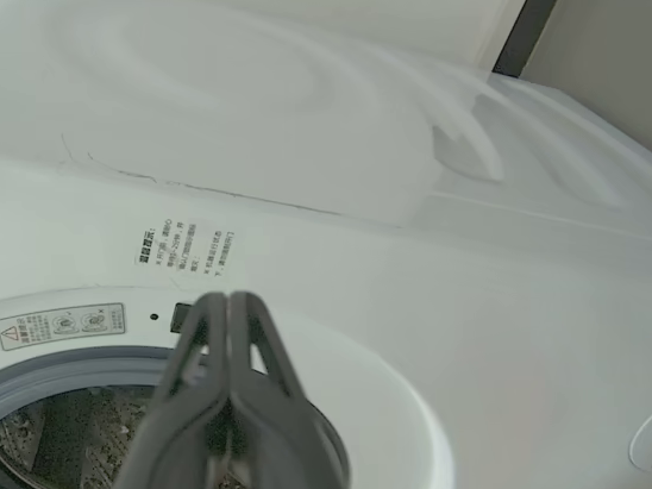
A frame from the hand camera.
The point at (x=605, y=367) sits 42.4 cm from the camera.
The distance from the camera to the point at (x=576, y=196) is 47.6 cm.
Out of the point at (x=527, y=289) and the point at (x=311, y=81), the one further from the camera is the point at (x=311, y=81).
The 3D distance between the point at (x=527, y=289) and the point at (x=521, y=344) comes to 4.4 cm.
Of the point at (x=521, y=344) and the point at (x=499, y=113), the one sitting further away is the point at (x=499, y=113).
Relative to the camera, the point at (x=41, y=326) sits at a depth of 34.5 cm.
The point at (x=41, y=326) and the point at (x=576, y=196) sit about 39.4 cm from each other.
